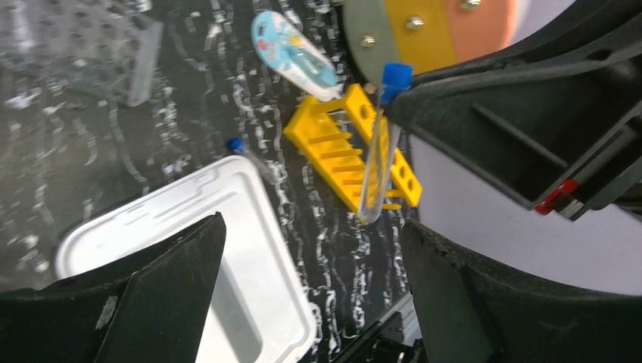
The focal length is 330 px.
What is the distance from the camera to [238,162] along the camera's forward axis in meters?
0.38

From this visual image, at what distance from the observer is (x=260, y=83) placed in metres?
0.42

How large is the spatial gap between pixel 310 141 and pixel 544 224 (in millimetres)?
493

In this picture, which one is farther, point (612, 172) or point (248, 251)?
point (248, 251)

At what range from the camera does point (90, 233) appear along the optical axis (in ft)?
0.89

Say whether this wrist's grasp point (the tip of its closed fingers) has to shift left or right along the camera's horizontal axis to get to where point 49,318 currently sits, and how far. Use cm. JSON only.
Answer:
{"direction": "left", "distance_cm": 4.1}

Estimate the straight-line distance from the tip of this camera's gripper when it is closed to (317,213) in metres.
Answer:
0.35

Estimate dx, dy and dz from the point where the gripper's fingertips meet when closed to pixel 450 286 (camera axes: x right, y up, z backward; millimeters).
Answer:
(42, -12, 54)

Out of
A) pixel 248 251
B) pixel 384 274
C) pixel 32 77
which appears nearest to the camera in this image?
pixel 32 77

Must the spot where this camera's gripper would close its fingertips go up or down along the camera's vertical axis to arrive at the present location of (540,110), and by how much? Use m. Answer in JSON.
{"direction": "up", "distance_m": 0.049}

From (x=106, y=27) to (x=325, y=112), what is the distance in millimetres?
274

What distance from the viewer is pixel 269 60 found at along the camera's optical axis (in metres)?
0.43

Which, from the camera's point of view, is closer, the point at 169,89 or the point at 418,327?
the point at 169,89

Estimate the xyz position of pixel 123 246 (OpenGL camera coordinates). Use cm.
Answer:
(-17.1, -5.5, -28.9)

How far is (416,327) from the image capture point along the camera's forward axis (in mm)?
730

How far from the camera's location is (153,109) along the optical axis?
326 mm

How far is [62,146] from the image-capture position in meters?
0.27

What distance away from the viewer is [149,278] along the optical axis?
0.276 ft

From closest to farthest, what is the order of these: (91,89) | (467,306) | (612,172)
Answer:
1. (467,306)
2. (612,172)
3. (91,89)

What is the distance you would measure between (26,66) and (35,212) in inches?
4.51

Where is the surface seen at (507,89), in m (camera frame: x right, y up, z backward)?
(0.080, 0.040, -0.135)

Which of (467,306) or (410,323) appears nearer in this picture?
(467,306)

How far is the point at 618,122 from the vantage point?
0.13 m

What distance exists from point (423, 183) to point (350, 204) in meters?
0.28

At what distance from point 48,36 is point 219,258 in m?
0.26

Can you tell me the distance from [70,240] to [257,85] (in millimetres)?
265

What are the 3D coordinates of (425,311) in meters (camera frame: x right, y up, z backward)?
(0.039, -0.045, -0.115)
